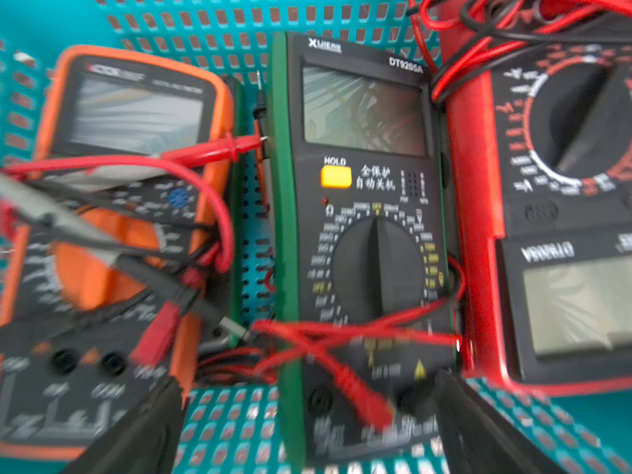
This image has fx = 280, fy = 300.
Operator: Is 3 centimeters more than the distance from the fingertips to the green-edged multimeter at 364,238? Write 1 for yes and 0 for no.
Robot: 0
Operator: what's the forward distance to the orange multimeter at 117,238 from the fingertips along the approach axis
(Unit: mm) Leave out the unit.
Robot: 42
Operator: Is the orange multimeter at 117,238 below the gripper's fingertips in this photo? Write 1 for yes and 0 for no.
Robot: 0
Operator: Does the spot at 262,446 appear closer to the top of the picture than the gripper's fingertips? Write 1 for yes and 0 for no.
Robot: 0
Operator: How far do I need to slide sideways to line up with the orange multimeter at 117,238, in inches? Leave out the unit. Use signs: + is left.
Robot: 3.2
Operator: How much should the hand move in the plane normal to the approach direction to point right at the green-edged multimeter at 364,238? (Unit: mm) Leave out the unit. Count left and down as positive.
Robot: -23, -32
